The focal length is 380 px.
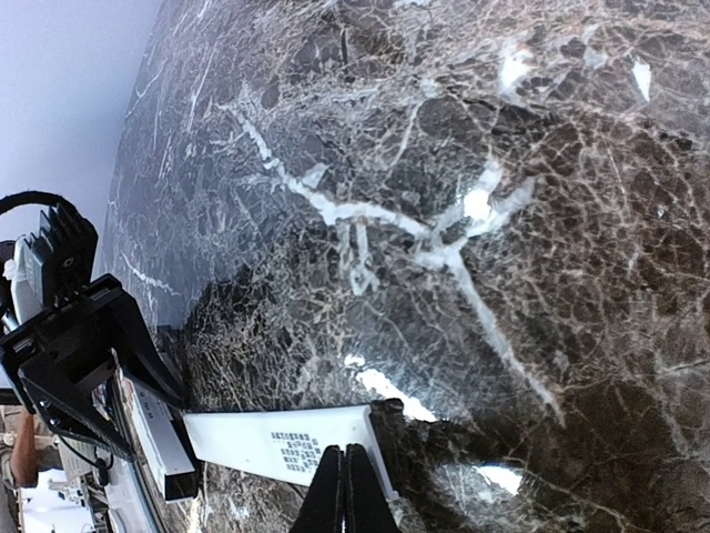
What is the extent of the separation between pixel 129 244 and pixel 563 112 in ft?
1.421

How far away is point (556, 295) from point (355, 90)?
0.088m

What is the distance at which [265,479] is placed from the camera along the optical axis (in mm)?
142

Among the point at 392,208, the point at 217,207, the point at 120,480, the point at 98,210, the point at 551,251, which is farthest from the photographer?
the point at 98,210

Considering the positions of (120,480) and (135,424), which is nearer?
(135,424)

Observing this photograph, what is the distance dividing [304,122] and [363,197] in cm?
4.7

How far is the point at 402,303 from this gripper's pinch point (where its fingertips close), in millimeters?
45

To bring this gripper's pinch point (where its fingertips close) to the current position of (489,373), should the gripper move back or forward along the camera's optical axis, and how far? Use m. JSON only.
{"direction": "back", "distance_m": 0.017}

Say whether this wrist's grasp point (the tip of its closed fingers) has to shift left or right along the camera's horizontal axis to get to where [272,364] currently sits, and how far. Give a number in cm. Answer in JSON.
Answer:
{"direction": "left", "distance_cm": 2.8}

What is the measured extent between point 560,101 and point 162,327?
27.4 cm

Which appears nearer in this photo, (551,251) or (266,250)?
(551,251)

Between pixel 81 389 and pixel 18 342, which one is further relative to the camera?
pixel 81 389

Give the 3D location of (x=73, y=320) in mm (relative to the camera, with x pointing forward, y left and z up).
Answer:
(188, 163, -32)

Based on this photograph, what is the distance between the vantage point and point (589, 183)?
6.3 cm

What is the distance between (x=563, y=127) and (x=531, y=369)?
51 millimetres

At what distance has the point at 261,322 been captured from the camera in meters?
0.148

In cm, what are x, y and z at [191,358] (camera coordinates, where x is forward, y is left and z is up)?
(20.9, 9.1, -5.4)

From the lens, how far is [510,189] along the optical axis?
7.6cm

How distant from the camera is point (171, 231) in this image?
0.253 m

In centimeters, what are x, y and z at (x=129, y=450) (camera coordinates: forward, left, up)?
(16.4, 11.4, -9.7)

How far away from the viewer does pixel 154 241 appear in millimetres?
290

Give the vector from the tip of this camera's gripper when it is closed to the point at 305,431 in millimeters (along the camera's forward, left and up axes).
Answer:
(19, 13, 0)

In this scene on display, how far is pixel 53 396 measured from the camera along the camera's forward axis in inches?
6.02

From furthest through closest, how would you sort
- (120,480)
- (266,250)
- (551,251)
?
1. (120,480)
2. (266,250)
3. (551,251)

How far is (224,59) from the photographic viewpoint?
21.1cm

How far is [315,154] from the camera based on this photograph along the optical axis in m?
0.129
